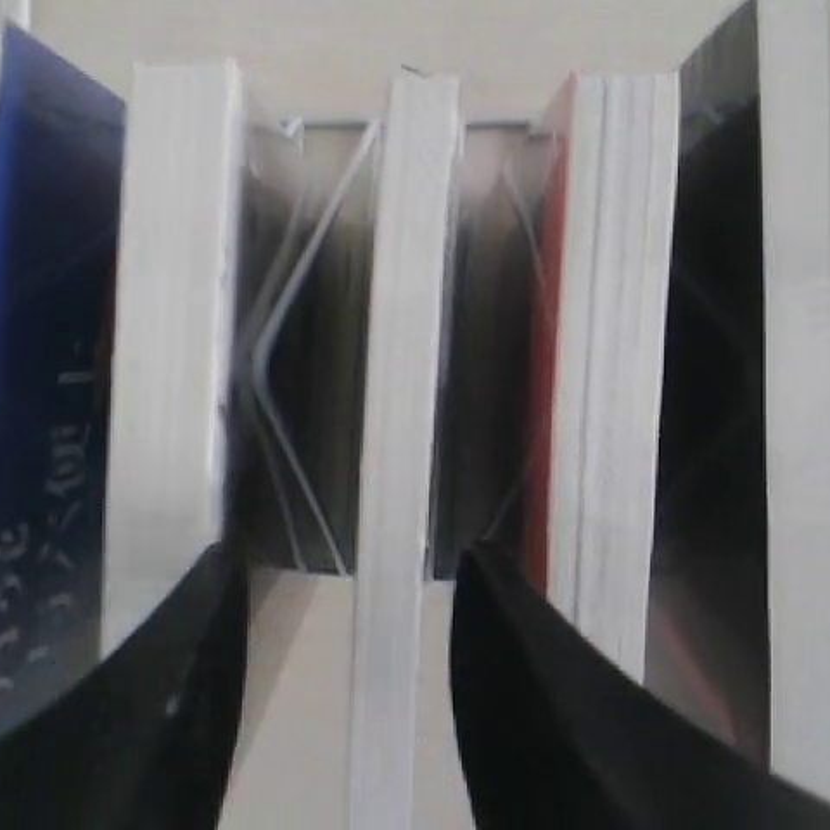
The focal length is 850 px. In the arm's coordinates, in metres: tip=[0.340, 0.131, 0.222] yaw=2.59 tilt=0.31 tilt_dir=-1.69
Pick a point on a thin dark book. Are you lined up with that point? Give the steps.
Thin dark book: pixel (396, 346)
Where the gripper would land: (367, 566)
Offset right in the picture ≈ 0.004 m
Offset up in the picture ≈ 0.036 m
Picture right, in the arm's axes = (cos(yaw), sin(yaw)) = (cos(2.59), sin(2.59)) = (-0.852, 0.524)
Picture up, in the arm's axes = (-sin(yaw), cos(yaw)) = (-0.524, -0.852)
Move = offset right × picture right + offset up × picture up = 0.004 × (-0.852, 0.524) + 0.036 × (-0.524, -0.852) = (-0.022, -0.029) m
Target = tip + move = (0.340, 0.131) + (-0.022, -0.029) = (0.318, 0.102) m
Length of the move = √((-0.022)² + (-0.029)²) = 0.036 m
Lined up (within 0.02 m)? 0.036 ≥ 0.02, so no
